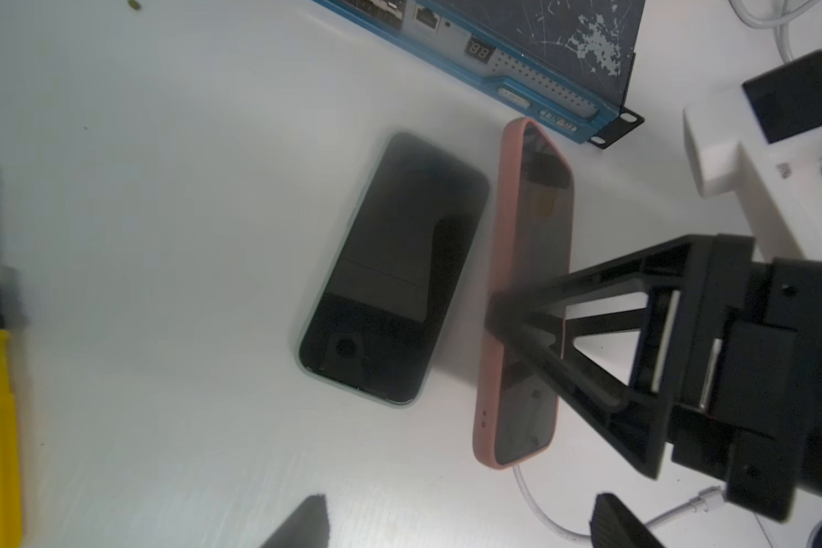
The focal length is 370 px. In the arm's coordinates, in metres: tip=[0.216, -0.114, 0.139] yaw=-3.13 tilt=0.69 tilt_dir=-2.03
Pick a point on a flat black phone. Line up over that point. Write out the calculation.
Flat black phone: pixel (394, 273)
Going straight down, the gripper lands at: (380, 421)
Offset right in the image ≈ 0.005 m
Offset up in the image ≈ 0.080 m
Image right, in the arm's axes = (cos(yaw), sin(yaw)) = (cos(-3.13), sin(-3.13)) = (-1.000, -0.012)
Image up, in the arm's axes = (-sin(yaw), cos(yaw)) = (0.012, -1.000)
Move = offset right × image right + offset up × image up = 0.005 × (-1.000, -0.012) + 0.080 × (0.012, -1.000) = (-0.004, -0.080) m
New position = tip + move = (0.216, -0.114) + (-0.004, -0.080) = (0.212, -0.194) m
Length of the move = √((-0.004)² + (-0.080)²) = 0.080 m
Lined up before the move (within 0.02 m)? 0.080 ≥ 0.02, so no
